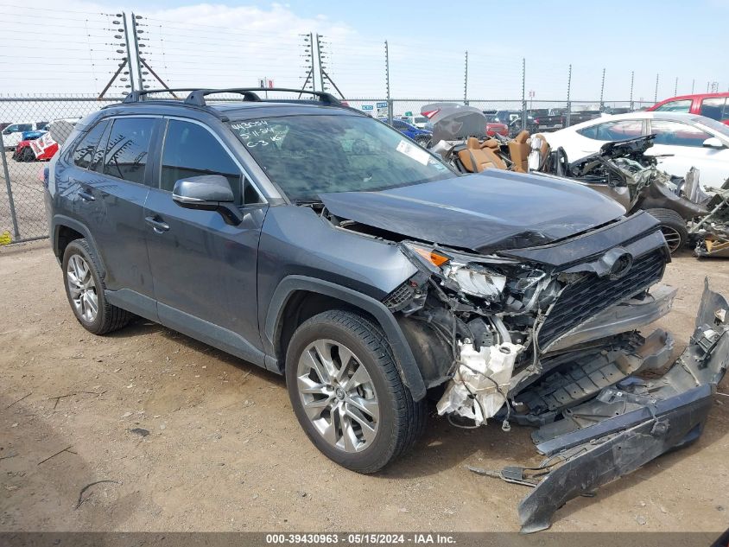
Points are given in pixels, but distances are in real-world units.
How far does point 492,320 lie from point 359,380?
28.9 inches

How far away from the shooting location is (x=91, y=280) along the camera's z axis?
500cm

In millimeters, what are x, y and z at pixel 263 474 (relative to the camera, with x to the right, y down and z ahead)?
(-545, 1090, 3225)

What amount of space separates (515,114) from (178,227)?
71.7 ft

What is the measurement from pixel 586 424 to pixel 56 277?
6.47 m

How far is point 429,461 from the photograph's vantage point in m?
3.28

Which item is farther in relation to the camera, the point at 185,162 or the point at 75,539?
the point at 185,162

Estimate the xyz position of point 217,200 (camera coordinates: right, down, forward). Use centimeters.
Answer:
(-82, -40, 330)

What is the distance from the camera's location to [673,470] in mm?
3073

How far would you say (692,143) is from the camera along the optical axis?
882cm

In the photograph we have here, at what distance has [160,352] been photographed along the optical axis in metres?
4.89

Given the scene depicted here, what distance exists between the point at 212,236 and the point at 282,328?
0.71m

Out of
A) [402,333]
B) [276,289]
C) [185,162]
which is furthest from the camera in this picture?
[185,162]

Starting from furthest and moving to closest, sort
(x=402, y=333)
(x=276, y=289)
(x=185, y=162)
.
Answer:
(x=185, y=162), (x=276, y=289), (x=402, y=333)

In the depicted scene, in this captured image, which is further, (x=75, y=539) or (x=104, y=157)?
(x=104, y=157)

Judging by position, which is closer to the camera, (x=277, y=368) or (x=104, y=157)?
(x=277, y=368)

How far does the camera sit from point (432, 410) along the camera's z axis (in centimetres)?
381

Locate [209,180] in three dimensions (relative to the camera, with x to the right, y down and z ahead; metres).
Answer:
(-0.87, -0.52, 3.35)

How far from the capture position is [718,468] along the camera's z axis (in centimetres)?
307

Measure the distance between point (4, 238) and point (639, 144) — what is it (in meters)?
9.13

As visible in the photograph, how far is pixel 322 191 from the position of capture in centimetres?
350

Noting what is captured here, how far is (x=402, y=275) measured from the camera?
2738mm

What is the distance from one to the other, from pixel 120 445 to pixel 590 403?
2.75 m
